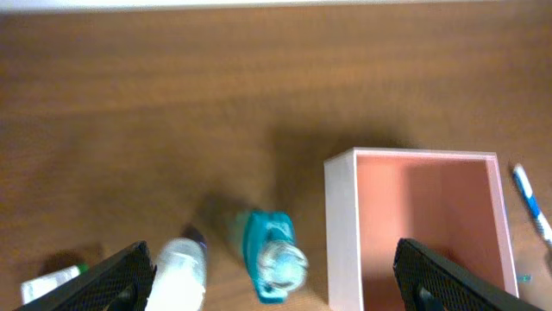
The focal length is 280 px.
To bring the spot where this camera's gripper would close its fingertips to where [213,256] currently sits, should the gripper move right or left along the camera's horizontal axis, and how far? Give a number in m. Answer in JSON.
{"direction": "left", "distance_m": 0.080}

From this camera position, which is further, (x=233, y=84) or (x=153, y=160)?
(x=233, y=84)

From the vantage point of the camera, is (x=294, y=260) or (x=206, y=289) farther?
(x=206, y=289)

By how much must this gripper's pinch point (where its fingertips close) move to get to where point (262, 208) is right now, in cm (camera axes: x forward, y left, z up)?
(27.8, 2.0, -3.6)

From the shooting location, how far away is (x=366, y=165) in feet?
1.340

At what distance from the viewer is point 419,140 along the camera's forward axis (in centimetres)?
43.5

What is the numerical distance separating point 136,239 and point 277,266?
209 mm

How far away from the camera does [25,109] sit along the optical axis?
0.346m

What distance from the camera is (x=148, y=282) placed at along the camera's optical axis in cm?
9.5

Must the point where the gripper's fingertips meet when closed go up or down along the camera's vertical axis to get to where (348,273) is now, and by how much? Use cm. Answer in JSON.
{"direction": "down", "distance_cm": 9.7}

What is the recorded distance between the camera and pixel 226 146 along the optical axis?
380 mm

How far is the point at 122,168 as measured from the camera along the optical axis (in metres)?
0.353

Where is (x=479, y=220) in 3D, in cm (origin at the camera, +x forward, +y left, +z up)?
(35.7, -26.0, -8.3)

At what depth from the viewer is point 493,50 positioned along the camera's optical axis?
1.626 ft

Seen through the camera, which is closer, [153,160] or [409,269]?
[409,269]

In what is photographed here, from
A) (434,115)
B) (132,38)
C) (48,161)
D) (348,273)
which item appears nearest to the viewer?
(348,273)

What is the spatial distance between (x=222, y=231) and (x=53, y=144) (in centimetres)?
23.7

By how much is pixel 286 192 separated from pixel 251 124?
10.5cm

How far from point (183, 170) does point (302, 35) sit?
270mm

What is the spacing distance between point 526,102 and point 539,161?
106mm

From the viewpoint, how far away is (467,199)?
375mm

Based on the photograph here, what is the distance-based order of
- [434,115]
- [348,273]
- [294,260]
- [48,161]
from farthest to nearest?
[434,115], [48,161], [348,273], [294,260]

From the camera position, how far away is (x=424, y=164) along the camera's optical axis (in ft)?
1.389

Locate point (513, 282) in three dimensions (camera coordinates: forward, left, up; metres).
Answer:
(0.320, -0.272, -0.145)

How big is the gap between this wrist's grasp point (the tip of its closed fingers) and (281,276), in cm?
14.1

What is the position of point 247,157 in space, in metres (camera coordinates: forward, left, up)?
(0.382, 0.042, -0.002)

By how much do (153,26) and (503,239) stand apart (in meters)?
0.534
